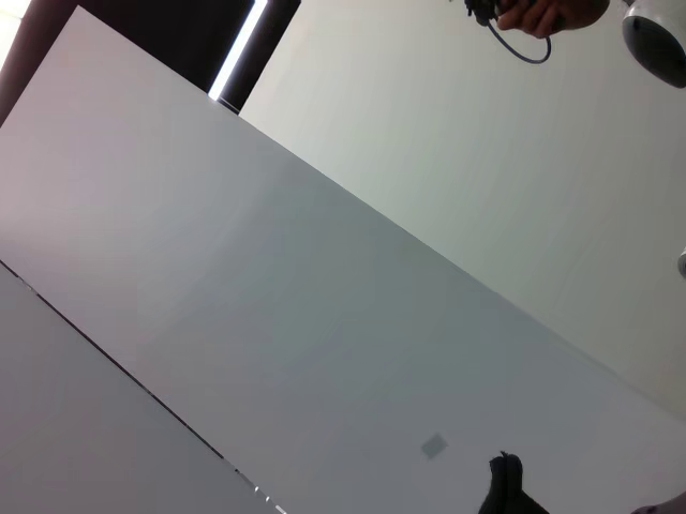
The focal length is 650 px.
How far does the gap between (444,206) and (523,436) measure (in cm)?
129.7

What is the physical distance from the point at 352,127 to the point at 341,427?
4.799 feet

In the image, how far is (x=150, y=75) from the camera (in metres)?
0.94

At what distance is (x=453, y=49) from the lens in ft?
6.75

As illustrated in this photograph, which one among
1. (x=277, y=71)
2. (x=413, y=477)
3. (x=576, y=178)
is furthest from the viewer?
(x=277, y=71)

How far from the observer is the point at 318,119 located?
216.8 cm

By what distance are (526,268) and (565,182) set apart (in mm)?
271

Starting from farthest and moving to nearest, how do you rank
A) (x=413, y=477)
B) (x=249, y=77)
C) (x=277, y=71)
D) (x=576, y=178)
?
(x=249, y=77) > (x=277, y=71) > (x=576, y=178) > (x=413, y=477)

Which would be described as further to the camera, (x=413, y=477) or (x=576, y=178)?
(x=576, y=178)

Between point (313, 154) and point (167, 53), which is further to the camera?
point (167, 53)

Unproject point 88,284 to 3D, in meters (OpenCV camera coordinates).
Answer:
(-0.346, 0.034, 0.919)

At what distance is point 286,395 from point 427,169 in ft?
4.34

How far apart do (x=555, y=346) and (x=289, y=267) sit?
0.34m

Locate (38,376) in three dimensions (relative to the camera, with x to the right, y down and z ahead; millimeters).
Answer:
(-370, 145, 820)

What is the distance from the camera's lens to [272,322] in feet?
2.78

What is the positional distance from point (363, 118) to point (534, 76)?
20.93 inches

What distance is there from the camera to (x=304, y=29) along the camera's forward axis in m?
2.23

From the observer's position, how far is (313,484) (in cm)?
81.2

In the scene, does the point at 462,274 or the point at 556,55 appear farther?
the point at 556,55

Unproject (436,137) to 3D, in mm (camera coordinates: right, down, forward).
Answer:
(313, -382, 2032)

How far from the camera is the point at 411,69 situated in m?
2.09

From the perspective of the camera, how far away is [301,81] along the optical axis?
2.21 m

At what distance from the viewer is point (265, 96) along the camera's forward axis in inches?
88.57
